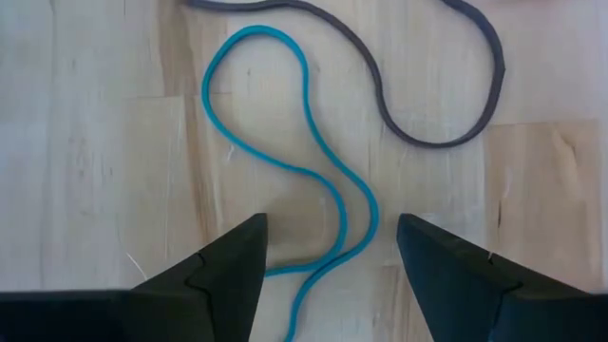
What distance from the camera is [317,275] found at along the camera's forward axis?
116mm

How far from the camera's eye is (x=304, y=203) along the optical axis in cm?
11.5

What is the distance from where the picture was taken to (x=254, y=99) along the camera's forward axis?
11.2 cm

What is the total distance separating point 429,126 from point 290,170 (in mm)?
54

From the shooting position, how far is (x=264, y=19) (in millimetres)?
110

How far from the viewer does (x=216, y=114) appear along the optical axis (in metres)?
0.112

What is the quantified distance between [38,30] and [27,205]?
0.208ft

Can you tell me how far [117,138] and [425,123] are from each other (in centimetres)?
11.3

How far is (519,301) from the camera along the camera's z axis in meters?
0.055

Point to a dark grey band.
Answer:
[435,145]

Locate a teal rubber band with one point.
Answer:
(313, 171)

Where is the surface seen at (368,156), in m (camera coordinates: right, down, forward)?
(0.023, -0.007, 0.113)

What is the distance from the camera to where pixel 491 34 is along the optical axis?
110mm

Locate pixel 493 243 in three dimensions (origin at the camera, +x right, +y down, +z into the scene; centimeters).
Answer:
(7.0, 2.6, 11.4)

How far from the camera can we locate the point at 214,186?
11.4cm

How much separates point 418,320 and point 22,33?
17.9 centimetres
